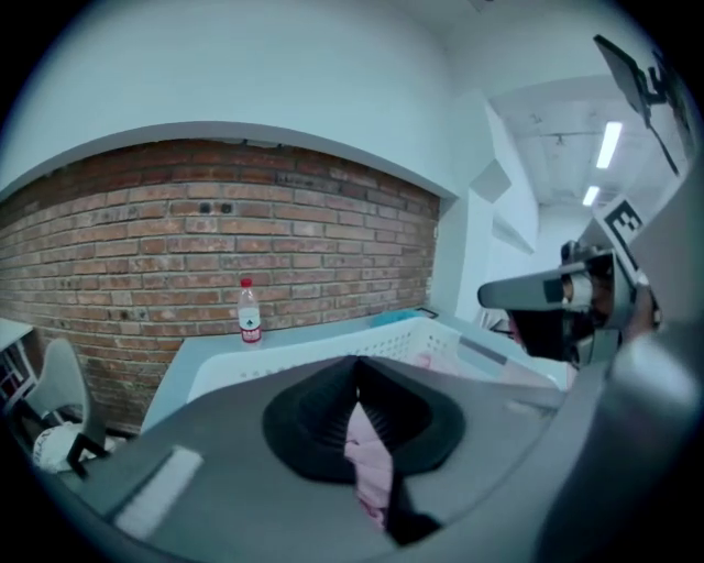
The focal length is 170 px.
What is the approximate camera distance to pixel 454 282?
0.872 m

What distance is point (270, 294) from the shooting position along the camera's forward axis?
558 millimetres

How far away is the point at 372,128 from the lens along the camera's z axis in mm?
481

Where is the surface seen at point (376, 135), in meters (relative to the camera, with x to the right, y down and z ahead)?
(0.083, -0.504, 0.495)

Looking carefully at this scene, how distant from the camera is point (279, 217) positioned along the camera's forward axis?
1.730 feet

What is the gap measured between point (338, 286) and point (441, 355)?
497mm

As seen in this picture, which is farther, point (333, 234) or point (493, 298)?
point (333, 234)

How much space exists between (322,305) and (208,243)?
1.551 feet

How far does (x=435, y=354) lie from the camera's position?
25.6 cm

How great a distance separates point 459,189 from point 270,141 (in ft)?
3.105

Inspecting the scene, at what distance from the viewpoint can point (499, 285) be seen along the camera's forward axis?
12.4 centimetres

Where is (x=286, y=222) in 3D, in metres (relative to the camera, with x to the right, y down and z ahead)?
(-0.235, -0.182, 0.543)

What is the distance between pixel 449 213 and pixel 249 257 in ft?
3.377

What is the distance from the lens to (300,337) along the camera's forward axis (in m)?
0.573

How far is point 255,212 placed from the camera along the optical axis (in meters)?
0.486

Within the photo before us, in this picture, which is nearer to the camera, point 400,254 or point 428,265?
point 400,254

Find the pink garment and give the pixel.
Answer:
(369, 466)

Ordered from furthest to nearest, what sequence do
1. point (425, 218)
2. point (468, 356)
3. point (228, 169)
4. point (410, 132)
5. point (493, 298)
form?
point (425, 218), point (410, 132), point (228, 169), point (468, 356), point (493, 298)
